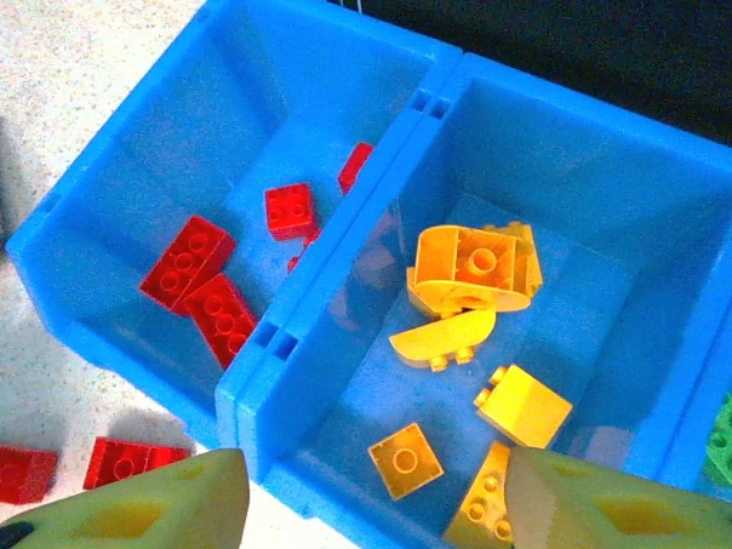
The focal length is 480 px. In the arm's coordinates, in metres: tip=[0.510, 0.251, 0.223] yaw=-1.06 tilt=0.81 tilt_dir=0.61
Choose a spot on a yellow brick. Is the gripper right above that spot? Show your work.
Yellow brick: pixel (521, 406)
Where the gripper would land: (410, 467)
Offset right in the image ≈ 0.062 m
Offset up in the image ≈ 0.031 m
Image right, in the arm's axes = (cos(yaw), sin(yaw)) = (cos(-1.06), sin(-1.06)) = (0.489, -0.872)
Image up, in the arm's axes = (-sin(yaw), cos(yaw)) = (0.872, 0.489)
Move = offset right × image right + offset up × image up = 0.062 × (0.489, -0.872) + 0.031 × (0.872, 0.489) = (0.057, -0.039) m
New position = tip + move = (0.510, 0.251) + (0.057, -0.039) = (0.567, 0.212) m
Length of the move = √(0.057² + (-0.039)²) = 0.069 m
Lined up (within 0.02 m)? 0.069 ≥ 0.02, so no
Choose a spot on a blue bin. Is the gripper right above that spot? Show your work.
Blue bin: pixel (638, 206)
Where the gripper would land: (410, 467)
Offset right in the image ≈ 0.124 m
Offset up in the image ≈ 0.125 m
Image right, in the arm's axes = (cos(yaw), sin(yaw)) = (cos(-1.06), sin(-1.06)) = (0.489, -0.872)
Image up, in the arm's axes = (-sin(yaw), cos(yaw)) = (0.872, 0.489)
Move = offset right × image right + offset up × image up = 0.124 × (0.489, -0.872) + 0.125 × (0.872, 0.489) = (0.170, -0.047) m
New position = tip + move = (0.510, 0.251) + (0.170, -0.047) = (0.680, 0.204) m
Length of the move = √(0.170² + (-0.047)²) = 0.176 m
Lined up (within 0.02 m)? 0.176 ≥ 0.02, so no
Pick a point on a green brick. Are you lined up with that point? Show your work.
Green brick: pixel (728, 465)
Where the gripper would land: (410, 467)
Offset right in the image ≈ 0.162 m
Offset up in the image ≈ -0.001 m
Image right, in the arm's axes = (cos(yaw), sin(yaw)) = (cos(-1.06), sin(-1.06)) = (0.489, -0.872)
Image up, in the arm's axes = (-sin(yaw), cos(yaw)) = (0.872, 0.489)
Move = offset right × image right + offset up × image up = 0.162 × (0.489, -0.872) + (-0.001) × (0.872, 0.489) = (0.078, -0.142) m
New position = tip + move = (0.510, 0.251) + (0.078, -0.142) = (0.588, 0.109) m
Length of the move = √(0.078² + (-0.142)²) = 0.162 m
Lined up (within 0.02 m)? 0.162 ≥ 0.02, so no
